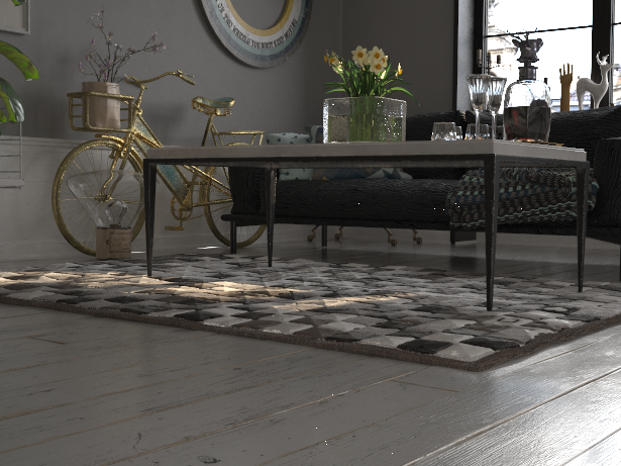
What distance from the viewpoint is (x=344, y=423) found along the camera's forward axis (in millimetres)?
1394

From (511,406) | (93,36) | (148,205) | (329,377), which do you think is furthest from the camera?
(93,36)

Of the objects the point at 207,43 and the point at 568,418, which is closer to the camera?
the point at 568,418

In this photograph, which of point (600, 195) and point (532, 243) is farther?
point (532, 243)

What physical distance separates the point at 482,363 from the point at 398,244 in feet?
13.3

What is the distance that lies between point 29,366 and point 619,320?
1.54 metres

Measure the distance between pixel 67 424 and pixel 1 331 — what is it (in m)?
0.96

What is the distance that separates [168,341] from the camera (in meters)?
2.12

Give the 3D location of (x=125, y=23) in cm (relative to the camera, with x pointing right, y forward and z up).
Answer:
(-100, 490, 114)

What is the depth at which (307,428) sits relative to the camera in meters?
1.36

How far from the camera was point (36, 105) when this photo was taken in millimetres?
4481

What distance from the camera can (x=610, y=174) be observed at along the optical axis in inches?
141

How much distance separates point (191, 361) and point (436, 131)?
4.75ft

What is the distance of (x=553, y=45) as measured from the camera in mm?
37544

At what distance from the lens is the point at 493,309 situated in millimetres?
2558

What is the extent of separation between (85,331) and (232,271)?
4.58 ft

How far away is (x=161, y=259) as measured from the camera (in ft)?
13.7

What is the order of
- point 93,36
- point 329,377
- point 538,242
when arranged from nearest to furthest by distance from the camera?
1. point 329,377
2. point 93,36
3. point 538,242

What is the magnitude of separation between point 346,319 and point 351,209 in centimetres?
204

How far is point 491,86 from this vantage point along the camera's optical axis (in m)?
2.91

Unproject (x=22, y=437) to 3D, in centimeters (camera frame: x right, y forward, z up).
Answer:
(-42, 131, -29)

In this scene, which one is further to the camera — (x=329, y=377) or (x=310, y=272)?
(x=310, y=272)

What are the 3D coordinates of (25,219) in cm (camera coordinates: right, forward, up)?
(-140, 445, 6)
